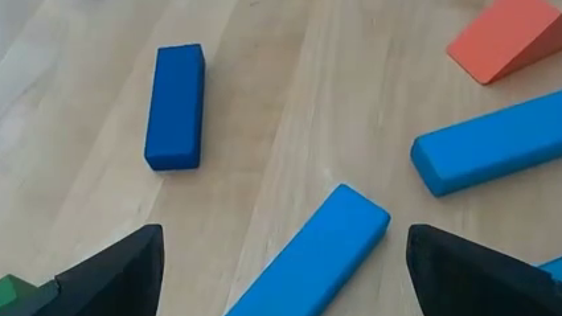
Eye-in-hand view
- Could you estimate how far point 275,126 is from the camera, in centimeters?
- Its depth is about 21.7 cm.
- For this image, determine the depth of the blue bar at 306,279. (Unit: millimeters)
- The blue bar at 306,279 sits about 161 mm away.
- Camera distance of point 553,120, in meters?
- 0.190 m.
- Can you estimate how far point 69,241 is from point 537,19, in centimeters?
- Around 23.8 cm.
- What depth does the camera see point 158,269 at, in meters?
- Close to 0.097 m.
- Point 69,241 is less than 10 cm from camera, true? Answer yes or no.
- no
